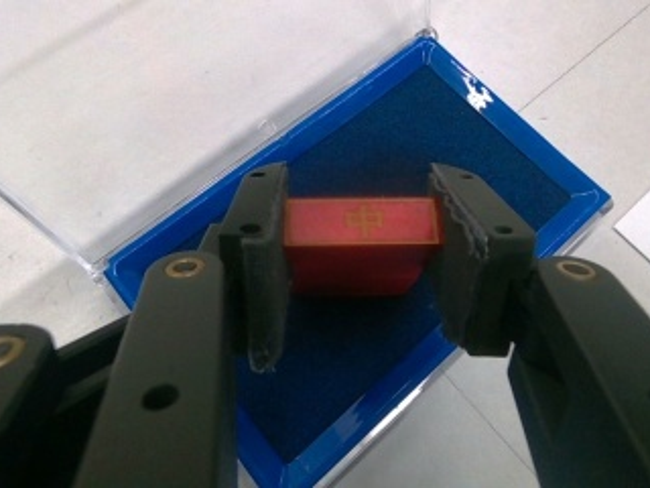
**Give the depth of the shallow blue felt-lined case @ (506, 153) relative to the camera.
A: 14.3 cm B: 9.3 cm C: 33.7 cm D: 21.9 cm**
A

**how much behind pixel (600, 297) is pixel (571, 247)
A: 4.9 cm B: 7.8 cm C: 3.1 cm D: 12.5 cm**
B

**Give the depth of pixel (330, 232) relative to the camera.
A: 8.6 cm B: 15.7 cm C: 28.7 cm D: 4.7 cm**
A

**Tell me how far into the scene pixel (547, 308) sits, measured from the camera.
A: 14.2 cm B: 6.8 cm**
B

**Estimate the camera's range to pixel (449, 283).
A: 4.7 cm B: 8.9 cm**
B

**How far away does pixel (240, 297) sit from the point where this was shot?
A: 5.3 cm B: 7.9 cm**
B

